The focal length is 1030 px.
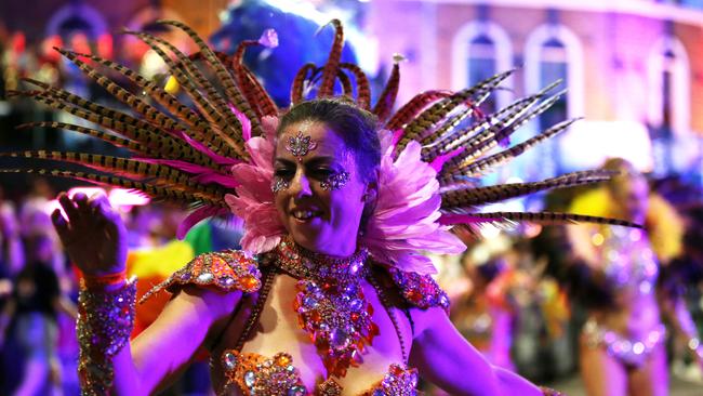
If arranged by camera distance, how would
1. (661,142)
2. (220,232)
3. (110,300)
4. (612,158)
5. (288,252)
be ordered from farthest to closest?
(661,142) > (612,158) > (220,232) > (288,252) > (110,300)

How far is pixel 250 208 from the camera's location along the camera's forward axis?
96.0 inches

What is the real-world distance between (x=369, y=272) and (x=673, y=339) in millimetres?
9235

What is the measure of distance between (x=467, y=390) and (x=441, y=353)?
0.38 feet

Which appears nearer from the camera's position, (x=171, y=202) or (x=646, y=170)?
(x=171, y=202)

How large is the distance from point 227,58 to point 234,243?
1.63m

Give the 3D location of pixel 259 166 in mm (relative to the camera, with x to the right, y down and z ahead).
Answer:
(-221, -76, 2449)

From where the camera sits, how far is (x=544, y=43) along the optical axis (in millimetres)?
25266

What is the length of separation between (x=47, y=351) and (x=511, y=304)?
4.16 meters

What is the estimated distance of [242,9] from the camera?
182 inches

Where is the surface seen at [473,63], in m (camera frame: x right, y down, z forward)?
(2.93, -3.24, 24.66)

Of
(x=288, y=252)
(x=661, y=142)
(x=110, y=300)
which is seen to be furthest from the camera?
(x=661, y=142)

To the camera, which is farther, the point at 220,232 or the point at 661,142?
the point at 661,142

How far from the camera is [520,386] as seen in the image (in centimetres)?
269

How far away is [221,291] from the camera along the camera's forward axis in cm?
224

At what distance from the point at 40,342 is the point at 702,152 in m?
20.2

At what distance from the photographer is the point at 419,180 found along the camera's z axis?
253 cm

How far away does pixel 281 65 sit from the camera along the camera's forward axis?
3.84 meters

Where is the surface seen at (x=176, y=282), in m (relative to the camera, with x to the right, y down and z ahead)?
(-0.38, 0.18, 2.23)

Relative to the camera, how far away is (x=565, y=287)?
6426 millimetres

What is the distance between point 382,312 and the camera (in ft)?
8.18

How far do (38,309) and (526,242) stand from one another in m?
4.09

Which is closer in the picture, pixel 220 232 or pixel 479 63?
pixel 220 232
